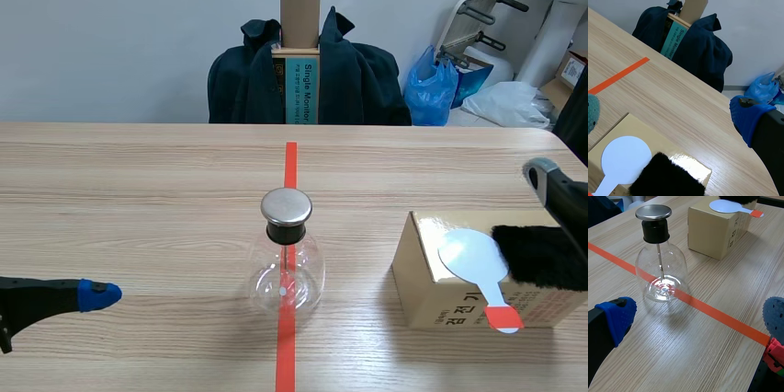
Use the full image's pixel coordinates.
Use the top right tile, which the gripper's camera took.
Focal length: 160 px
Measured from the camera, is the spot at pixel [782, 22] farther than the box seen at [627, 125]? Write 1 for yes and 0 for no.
1

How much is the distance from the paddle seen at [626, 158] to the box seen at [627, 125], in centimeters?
5.6 centimeters

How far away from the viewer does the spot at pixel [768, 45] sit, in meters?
1.494 meters

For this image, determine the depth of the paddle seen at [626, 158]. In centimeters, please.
23.2 centimeters

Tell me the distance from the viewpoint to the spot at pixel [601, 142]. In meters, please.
0.235 meters

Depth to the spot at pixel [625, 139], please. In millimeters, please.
249 millimeters

